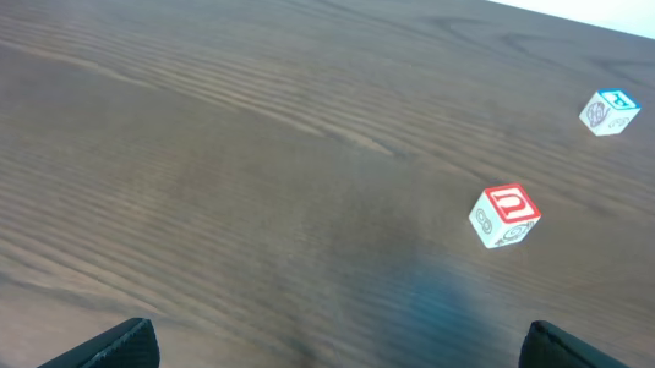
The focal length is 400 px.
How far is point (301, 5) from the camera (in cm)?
47.5
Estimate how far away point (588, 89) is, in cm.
42.1
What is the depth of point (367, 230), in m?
0.28
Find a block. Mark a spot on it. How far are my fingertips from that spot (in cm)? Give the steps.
Where the fingertips would meet: pixel (332, 341), depth: about 9.5 cm
Block: pixel (506, 213), depth: about 26.4 cm
Forward = object depth - fingertip depth = 26.4 - 9.5 = 16.9 cm
Right of the fingertips: about 11.4 cm
Down from the fingertips: about -2.6 cm
Straight-line distance = sqrt(forward^2 + right^2 + down^2) = sqrt(16.9^2 + 11.4^2 + (-2.6)^2) = 20.6 cm
